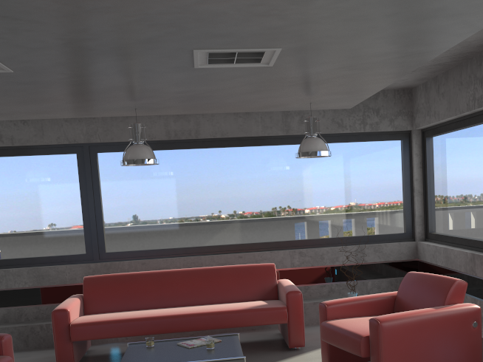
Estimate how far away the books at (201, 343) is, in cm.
587.1
